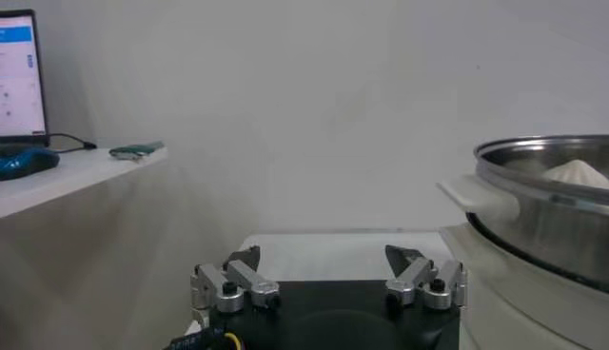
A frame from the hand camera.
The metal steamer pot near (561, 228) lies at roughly 0.229 m from the camera.
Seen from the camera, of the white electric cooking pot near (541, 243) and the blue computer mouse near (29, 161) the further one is the blue computer mouse.
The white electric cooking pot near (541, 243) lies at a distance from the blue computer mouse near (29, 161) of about 0.569 m.
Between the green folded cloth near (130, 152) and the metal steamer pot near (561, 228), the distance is 0.536 m.
